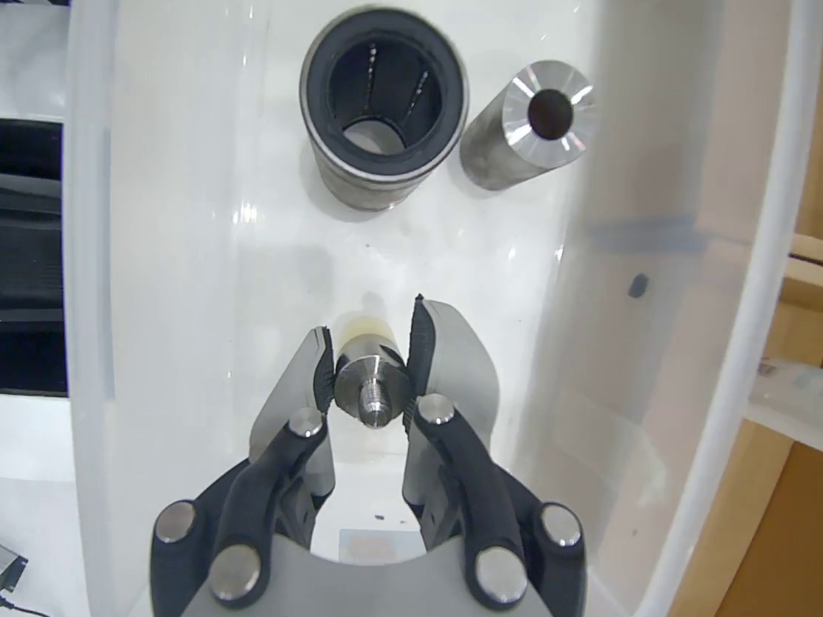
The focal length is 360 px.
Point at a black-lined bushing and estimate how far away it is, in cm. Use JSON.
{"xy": [381, 65], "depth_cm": 11.7}
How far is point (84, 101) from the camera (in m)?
0.078
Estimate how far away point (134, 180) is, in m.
0.101
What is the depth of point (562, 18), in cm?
16.6
